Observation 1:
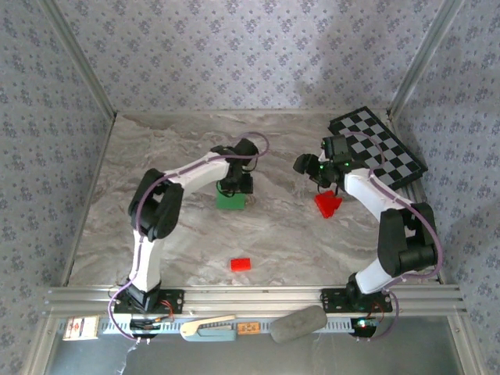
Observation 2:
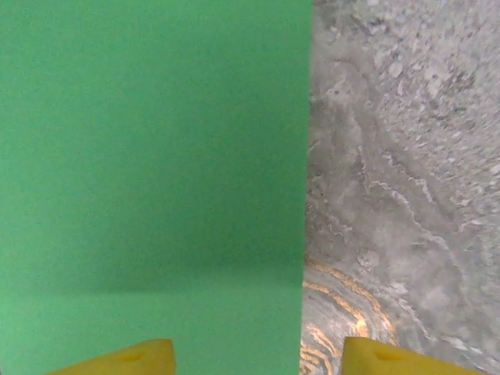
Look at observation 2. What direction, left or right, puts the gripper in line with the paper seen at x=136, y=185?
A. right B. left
B.
